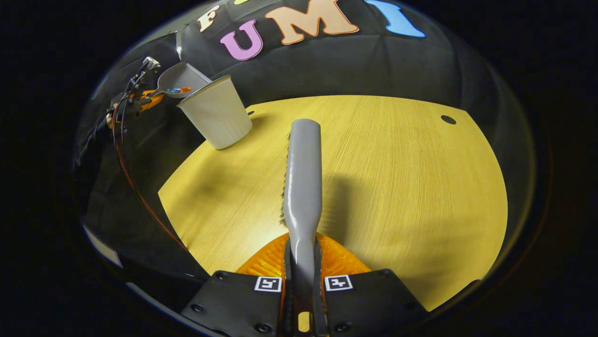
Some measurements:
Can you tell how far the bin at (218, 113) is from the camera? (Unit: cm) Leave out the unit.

33.5

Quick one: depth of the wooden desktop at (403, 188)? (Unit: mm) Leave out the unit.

178

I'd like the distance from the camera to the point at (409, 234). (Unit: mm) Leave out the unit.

136

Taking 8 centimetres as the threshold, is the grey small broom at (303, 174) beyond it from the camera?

Yes.

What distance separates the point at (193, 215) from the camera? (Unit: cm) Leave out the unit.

26.7

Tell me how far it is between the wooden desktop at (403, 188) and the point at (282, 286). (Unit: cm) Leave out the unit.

19.7

